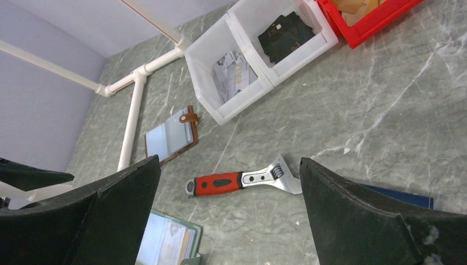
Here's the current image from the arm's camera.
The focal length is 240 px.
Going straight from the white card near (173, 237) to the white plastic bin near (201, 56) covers 0.363 meters.
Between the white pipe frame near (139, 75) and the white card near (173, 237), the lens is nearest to the white card.
